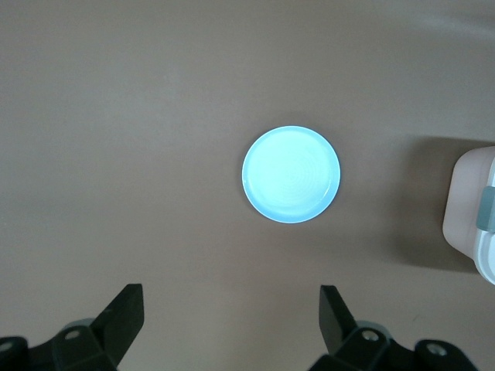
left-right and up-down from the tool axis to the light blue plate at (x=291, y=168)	Right 3.5in, up 2.6in.
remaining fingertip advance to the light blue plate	16.7in.
